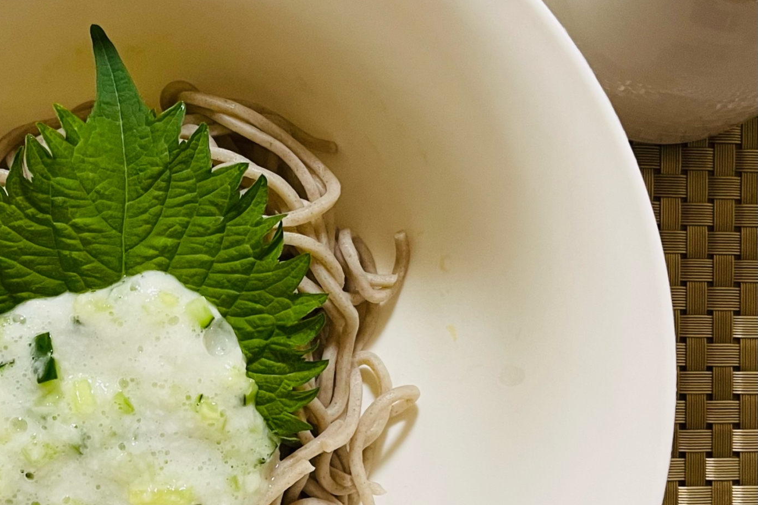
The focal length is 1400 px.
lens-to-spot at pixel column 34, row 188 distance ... 0.271 m.
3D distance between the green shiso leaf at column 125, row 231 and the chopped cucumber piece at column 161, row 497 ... 0.052 m.
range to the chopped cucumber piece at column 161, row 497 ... 0.265 m.
